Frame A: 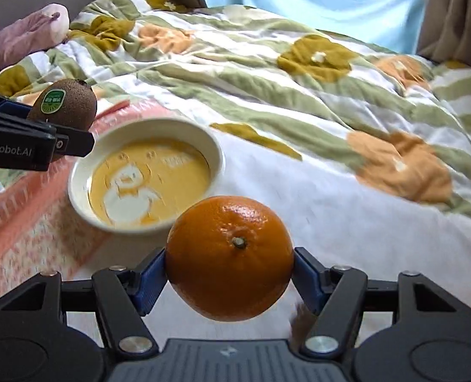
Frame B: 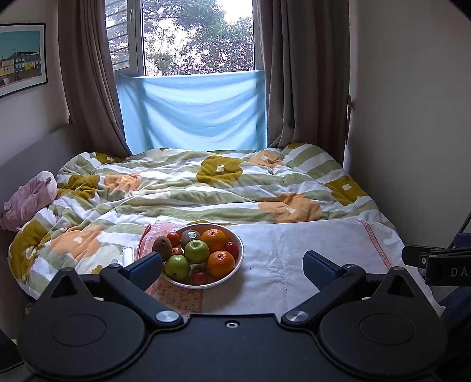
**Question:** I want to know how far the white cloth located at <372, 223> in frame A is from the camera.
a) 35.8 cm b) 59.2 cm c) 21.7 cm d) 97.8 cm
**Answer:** a

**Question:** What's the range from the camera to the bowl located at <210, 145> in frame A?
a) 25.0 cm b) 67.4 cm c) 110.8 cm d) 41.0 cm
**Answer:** d

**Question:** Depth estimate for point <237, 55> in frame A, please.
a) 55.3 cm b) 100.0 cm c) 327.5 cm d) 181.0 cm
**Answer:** b

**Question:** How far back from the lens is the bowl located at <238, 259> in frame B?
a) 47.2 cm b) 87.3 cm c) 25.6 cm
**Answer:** a

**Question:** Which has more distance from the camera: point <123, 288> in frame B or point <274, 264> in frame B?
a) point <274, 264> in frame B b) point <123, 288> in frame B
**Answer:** a

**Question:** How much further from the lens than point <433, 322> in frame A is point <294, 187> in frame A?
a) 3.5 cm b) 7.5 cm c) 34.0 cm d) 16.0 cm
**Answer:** c

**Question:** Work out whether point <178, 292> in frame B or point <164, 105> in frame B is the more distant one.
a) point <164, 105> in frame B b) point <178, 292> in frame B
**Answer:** a

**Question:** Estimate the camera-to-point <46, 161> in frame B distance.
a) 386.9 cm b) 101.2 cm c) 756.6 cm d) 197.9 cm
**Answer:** b

